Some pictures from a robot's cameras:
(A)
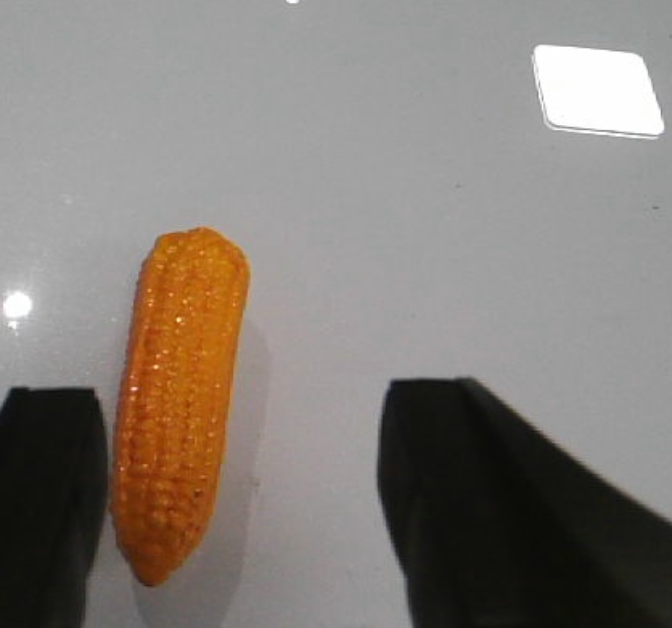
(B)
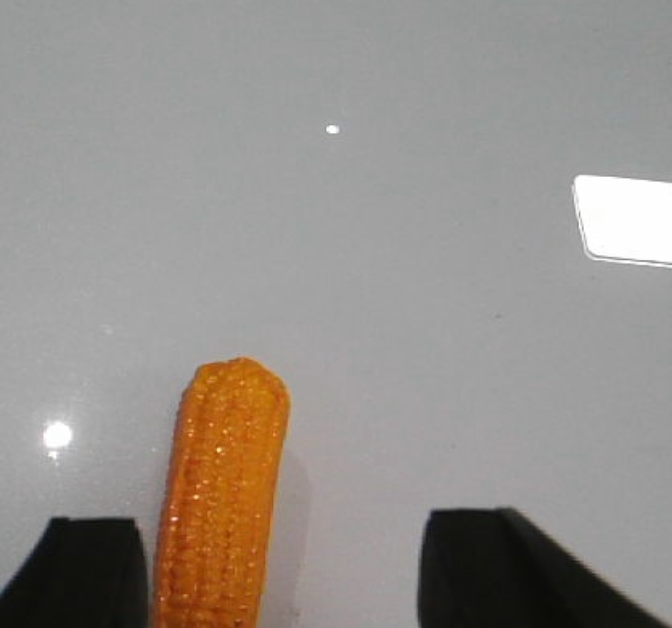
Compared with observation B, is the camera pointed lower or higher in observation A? Lower
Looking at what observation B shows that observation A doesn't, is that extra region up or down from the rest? Up
